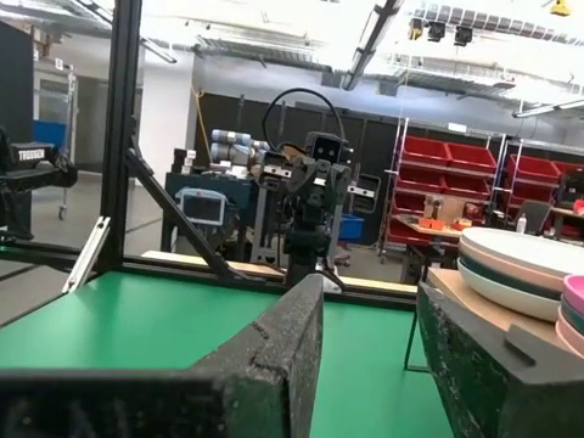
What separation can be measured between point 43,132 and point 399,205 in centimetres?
356.0

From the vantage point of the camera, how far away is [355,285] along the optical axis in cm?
79.0

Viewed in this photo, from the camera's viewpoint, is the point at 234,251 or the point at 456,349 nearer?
the point at 456,349

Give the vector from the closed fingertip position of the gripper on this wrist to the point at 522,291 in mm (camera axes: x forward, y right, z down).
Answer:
(228, 187, 46)

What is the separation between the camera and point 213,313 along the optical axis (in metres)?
0.621

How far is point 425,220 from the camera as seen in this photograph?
299.8 centimetres

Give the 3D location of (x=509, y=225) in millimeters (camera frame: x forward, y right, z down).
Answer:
(3139, 1816, 56)

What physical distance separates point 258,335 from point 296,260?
67.6 centimetres

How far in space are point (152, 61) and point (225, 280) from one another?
17.283ft

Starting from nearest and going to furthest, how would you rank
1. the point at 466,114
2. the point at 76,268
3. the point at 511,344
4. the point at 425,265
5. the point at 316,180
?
the point at 511,344 → the point at 316,180 → the point at 76,268 → the point at 425,265 → the point at 466,114

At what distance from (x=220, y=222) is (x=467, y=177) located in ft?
8.777

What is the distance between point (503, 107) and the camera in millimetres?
4668

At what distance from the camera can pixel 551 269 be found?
31.5cm

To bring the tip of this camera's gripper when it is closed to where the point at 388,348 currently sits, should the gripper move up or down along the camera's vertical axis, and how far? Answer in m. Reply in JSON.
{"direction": "down", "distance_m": 0.172}

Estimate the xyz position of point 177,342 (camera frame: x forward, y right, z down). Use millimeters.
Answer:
(518, -146, 158)

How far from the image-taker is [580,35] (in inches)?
135.34

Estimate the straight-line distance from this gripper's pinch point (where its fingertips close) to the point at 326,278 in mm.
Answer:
659

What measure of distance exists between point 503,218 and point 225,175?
229.1 centimetres

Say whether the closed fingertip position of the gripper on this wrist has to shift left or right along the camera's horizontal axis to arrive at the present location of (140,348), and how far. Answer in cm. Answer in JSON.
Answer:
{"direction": "left", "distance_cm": 20.3}

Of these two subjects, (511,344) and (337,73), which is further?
(337,73)

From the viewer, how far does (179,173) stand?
2709 millimetres

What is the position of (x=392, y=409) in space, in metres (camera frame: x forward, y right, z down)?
(0.425, 0.111, 0.211)

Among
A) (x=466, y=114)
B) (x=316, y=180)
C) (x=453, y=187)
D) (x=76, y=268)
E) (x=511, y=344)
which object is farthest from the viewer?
(x=466, y=114)

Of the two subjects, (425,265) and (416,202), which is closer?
(425,265)

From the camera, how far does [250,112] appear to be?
4.340 metres

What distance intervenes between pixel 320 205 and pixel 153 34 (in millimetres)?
5236

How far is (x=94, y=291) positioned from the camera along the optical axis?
0.652m
